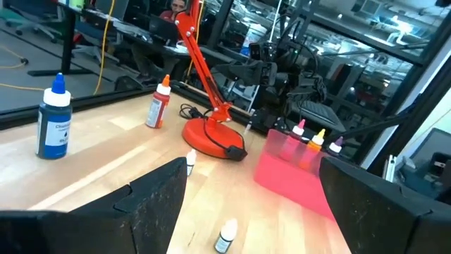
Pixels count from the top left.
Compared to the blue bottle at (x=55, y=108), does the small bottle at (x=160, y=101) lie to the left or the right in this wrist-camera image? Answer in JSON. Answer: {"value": "right"}
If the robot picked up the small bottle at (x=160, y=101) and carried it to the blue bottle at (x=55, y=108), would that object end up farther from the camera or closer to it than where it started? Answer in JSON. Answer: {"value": "closer"}
